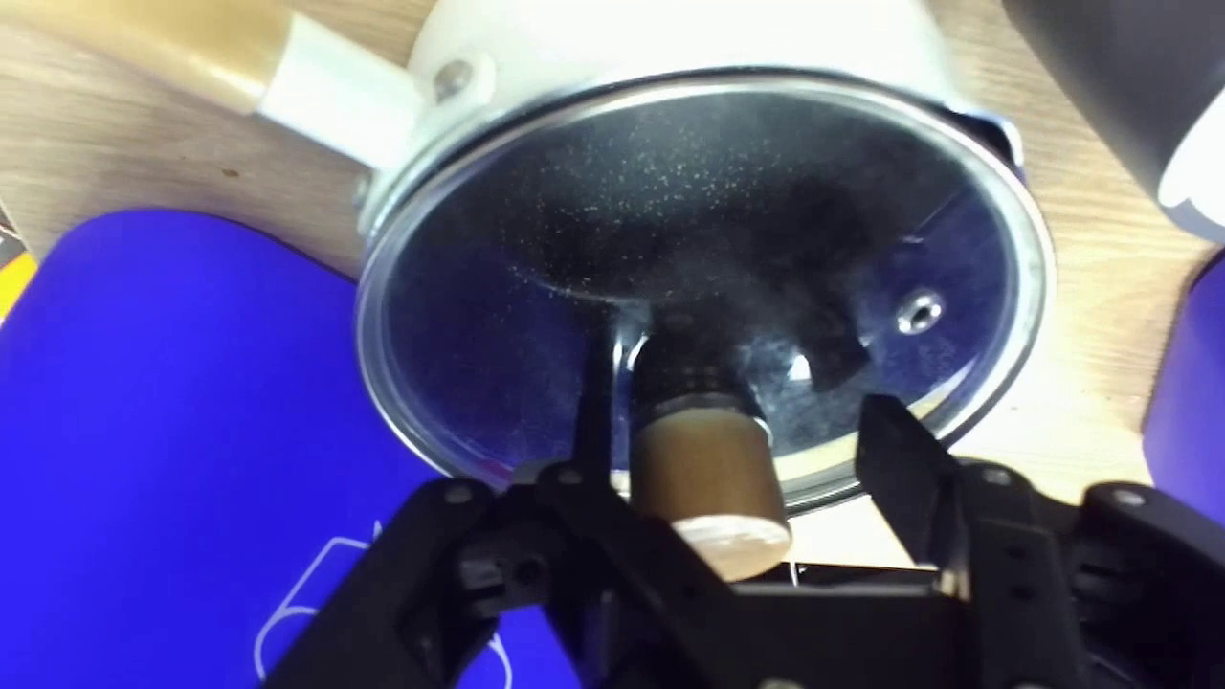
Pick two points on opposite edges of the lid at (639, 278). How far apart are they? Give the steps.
True size ≈ 14.6 cm
Edges: (371, 256), (1041, 312)
Size in the image = √((1041 − 371)² + (312 − 256)²) = 672 px
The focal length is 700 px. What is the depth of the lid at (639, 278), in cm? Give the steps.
Depth = focal length × true size ÷ size in the image = 700 × 14.6 ÷ 672 = 15.2 cm
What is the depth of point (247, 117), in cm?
22.2
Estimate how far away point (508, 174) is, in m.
0.129
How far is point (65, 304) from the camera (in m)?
0.211
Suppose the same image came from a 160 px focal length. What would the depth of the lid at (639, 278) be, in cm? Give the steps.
Depth = focal length × true size ÷ size in the image = 160 × 14.6 ÷ 672 = 3.5 cm
